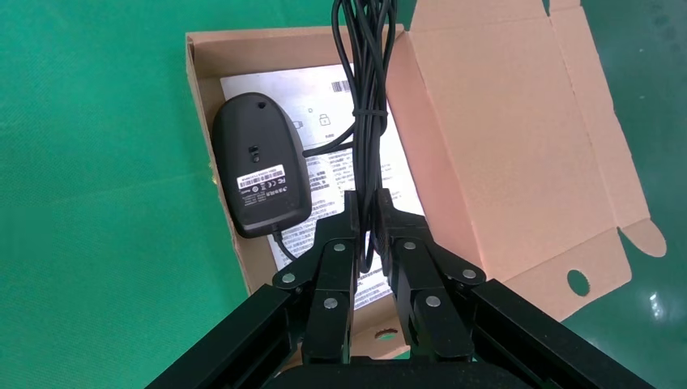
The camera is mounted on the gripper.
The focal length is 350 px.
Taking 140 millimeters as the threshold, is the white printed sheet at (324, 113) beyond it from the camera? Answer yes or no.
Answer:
Yes.
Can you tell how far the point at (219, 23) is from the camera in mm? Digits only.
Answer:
279
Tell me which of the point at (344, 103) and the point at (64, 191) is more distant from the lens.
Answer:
point at (344, 103)
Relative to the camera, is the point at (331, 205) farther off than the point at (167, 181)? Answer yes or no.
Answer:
Yes.
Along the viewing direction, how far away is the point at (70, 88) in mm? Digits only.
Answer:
231
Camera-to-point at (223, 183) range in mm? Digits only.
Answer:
235
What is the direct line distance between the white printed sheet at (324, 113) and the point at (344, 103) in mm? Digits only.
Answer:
24
